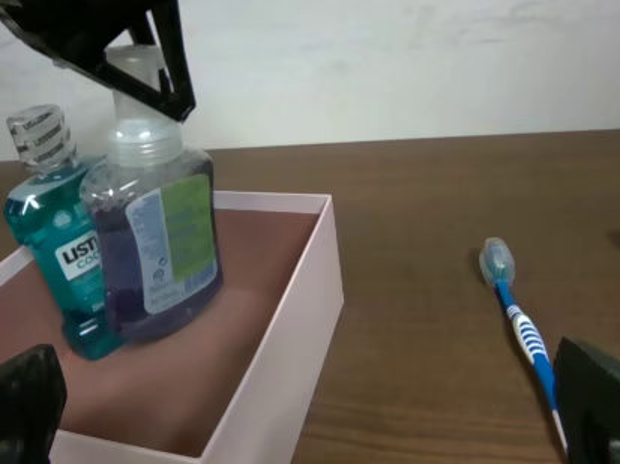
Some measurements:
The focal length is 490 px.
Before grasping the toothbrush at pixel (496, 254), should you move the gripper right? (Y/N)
Y
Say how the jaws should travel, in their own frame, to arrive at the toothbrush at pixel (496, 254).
14.6 centimeters to the right, 12.0 centimeters down and 23.6 centimeters forward
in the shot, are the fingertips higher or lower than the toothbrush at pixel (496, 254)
lower
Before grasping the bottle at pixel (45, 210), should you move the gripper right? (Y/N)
N
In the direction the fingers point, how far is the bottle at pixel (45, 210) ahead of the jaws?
18.7 centimeters
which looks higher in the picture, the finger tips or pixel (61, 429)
the finger tips
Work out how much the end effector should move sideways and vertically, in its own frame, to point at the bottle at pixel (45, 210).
15.1 centimeters to the left and 6.0 centimeters down
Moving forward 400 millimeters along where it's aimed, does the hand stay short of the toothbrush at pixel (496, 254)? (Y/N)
N
